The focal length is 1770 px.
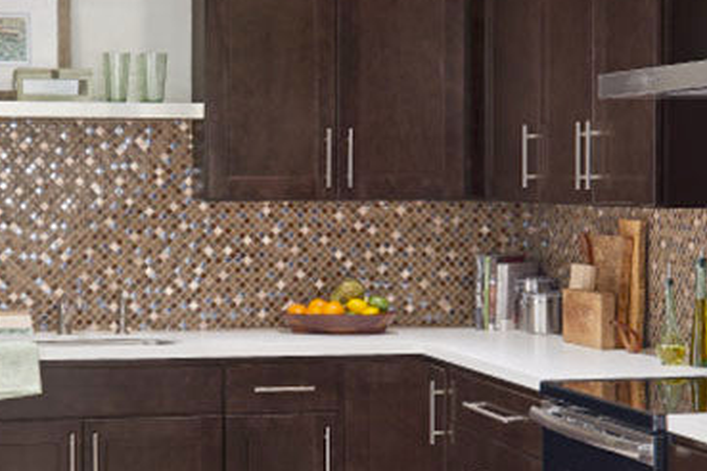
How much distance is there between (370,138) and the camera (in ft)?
19.6

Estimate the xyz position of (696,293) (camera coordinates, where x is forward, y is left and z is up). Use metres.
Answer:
(5.12, -0.97, -0.17)

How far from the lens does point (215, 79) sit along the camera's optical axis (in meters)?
5.85

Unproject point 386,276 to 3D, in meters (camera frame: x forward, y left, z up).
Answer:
(6.37, -0.12, -0.15)

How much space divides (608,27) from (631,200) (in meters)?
0.51

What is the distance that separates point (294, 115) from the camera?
5893 millimetres

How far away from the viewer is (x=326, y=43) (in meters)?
5.92

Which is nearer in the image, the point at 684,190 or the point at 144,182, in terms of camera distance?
the point at 684,190

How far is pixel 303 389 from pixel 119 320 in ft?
2.71

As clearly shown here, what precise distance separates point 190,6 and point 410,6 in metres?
0.78

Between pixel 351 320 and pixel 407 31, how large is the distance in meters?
0.98

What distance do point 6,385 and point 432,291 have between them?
1767 millimetres

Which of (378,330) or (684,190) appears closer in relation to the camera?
(684,190)

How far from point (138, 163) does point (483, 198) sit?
1.19 meters

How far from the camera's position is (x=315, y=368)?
5591 mm

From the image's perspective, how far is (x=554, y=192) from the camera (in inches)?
216

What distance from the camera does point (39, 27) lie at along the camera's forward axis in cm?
601

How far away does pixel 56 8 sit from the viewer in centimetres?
603

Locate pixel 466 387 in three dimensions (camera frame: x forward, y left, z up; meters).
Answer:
(5.29, -0.34, -0.45)

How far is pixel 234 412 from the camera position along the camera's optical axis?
5.54m

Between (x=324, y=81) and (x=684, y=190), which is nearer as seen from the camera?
(x=684, y=190)
